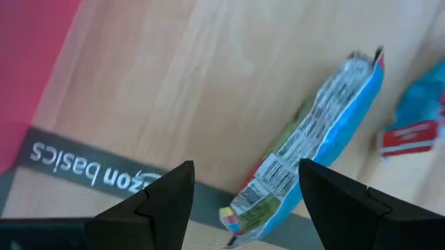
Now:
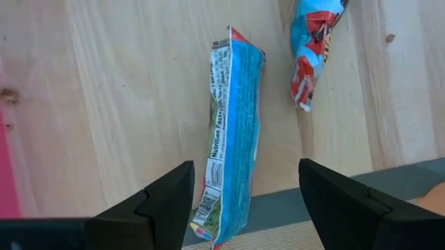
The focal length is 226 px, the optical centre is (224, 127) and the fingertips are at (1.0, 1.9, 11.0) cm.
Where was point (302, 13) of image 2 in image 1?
[442, 80]
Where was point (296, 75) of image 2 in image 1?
[409, 132]
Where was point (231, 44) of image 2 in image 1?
[376, 66]
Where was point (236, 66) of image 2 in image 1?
[366, 88]
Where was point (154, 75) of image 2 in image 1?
[271, 42]
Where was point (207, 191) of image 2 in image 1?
[254, 183]
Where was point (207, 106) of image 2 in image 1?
[300, 103]
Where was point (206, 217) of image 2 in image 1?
[247, 209]
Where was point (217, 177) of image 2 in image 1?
[272, 176]
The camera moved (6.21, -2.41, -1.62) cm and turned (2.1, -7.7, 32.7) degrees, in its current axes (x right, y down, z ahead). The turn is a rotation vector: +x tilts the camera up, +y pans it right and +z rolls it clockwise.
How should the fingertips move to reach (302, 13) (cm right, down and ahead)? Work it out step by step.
Match in image 1: (442, 80)
Lens distortion: small
Corrected for the turn = (442, 80) rotated by (-2.1, 7.7, -32.7) degrees = (434, -50)
Disparity in x = 434 - 302 = 132 px
Pixels from centre = 434 - 224 = 210 px
Depth = (focal length × move right - pixels from centre × move ahead) / disparity = (226 × 6.21 - 210 × (-1.62)) / 132 = (1403.46 - (-340.2)) / 132 = 1743.66 / 132 = 13.2 cm
Right of the camera = (x - centre x) × depth / focal length = (302 - 224) × 13.2 / 226 = 4.6 cm
Down from the camera = (y - centre y) × depth / focal length = (13 - 127) × 13.2 / 226 = -6.7 cm
Offset = (right, down, depth) - fingertips = (4.6, -6.7, 13.2) - (1.0, 1.9, 11.0) = (3.6, -8.6, 2.2) cm
Between the fingers? no
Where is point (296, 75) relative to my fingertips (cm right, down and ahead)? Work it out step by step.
Match in image 1: (409, 132)
Lens distortion: small
Corrected for the turn = (409, 132) rotated by (-2.1, 7.7, -32.7) degrees = (434, 19)
Disparity in x = 434 - 296 = 138 px
Pixels from centre = 434 - 224 = 210 px
Depth = (focal length × move right - pixels from centre × move ahead) / disparity = (226 × 6.21 - 210 × (-1.62)) / 138 = (1403.46 - (-340.2)) / 138 = 1743.66 / 138 = 12.6 cm
Right of the camera = (x - centre x) × depth / focal length = (296 - 224) × 12.6 / 226 = 4.0 cm
Down from the camera = (y - centre y) × depth / focal length = (75 - 127) × 12.6 / 226 = -2.9 cm
Offset = (right, down, depth) - fingertips = (4.0, -2.9, 12.6) - (1.0, 1.9, 11.0) = (3.0, -4.8, 1.6) cm
Between the fingers? no
